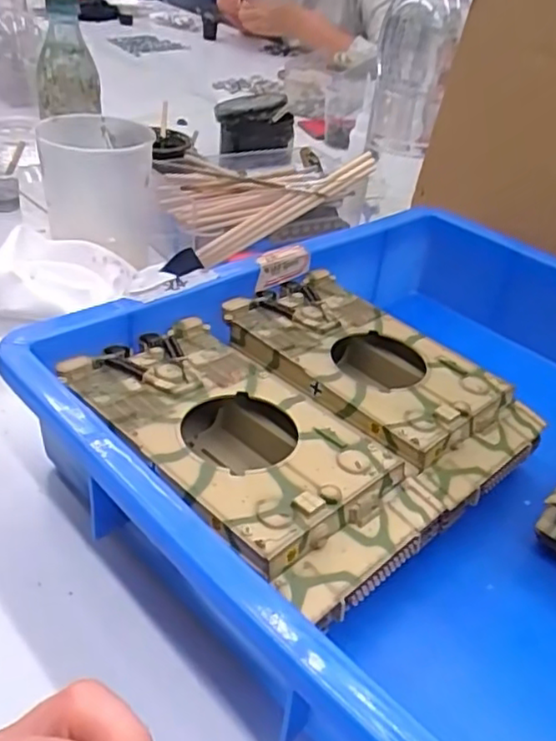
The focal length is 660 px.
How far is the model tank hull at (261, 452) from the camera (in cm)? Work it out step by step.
Endpoints: (73, 358), (341, 616)
True size ≈ 18.3 cm
Apparent size = √((341 − 73)² + (616 − 358)²) = 372 px
Distance = focal length × true size / apparent size = 660 × 18.3 / 372 = 32.5 cm
